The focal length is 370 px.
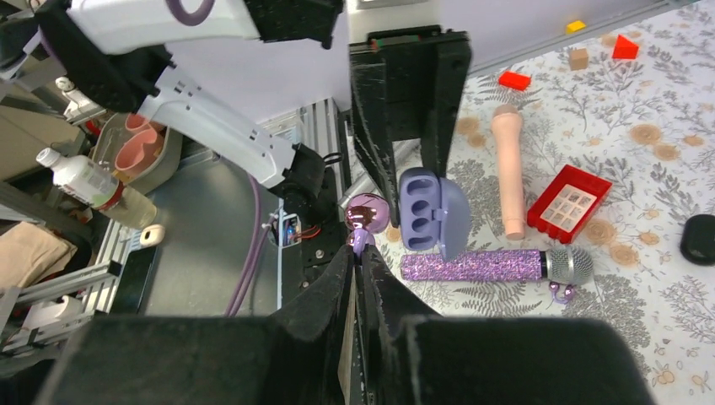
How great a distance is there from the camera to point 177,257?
2.368 ft

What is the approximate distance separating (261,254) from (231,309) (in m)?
0.10

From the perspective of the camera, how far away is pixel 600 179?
486 mm

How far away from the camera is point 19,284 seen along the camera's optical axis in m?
1.09

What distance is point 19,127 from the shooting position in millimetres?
2599

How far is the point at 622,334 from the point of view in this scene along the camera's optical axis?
3.2 centimetres

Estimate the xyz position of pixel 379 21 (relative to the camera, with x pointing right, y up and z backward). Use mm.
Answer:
(11, 117, -230)

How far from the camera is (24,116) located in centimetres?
253.7

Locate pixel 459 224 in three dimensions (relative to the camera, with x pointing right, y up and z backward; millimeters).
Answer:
(65, -11, -242)

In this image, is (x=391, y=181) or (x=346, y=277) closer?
(x=346, y=277)

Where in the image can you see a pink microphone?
[508,169]

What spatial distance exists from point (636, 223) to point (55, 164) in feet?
3.08

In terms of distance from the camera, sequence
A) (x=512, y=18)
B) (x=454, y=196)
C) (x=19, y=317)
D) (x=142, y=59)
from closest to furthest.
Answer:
(x=454, y=196) → (x=142, y=59) → (x=512, y=18) → (x=19, y=317)

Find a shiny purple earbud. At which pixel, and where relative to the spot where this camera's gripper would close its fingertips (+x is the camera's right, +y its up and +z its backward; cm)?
(368,215), offset (0.4, 1.5, 1.0)

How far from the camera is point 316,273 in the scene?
1.941 ft

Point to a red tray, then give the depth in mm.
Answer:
(569,203), 517 mm

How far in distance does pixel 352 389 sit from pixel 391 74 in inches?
16.16

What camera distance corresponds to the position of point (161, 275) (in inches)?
27.98

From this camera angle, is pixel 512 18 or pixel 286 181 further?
pixel 512 18

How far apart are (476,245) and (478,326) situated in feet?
1.73
